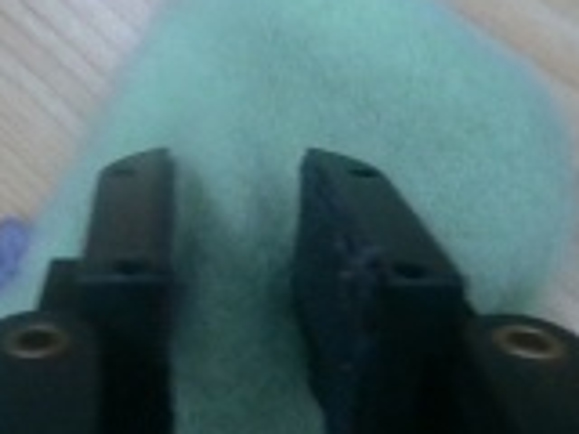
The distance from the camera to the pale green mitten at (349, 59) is 10.7 cm.
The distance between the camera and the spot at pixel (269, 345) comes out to 9.7 cm.
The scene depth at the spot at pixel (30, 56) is 13.7 cm.
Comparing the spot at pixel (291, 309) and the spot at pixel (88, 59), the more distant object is the spot at pixel (88, 59).
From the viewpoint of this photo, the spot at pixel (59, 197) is 11.9 cm away.
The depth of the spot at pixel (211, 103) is 10.5 cm.
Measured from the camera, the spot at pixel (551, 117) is 13.9 cm away.
